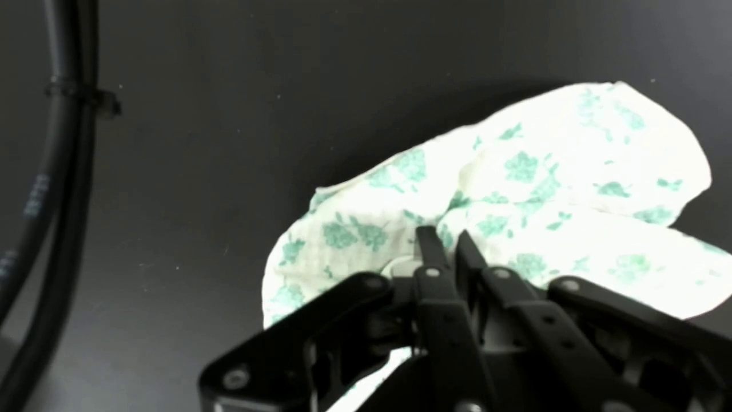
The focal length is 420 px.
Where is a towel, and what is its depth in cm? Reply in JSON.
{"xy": [568, 179], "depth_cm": 15.3}
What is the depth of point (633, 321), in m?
0.105
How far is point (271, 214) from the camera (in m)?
0.192
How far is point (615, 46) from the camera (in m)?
0.149
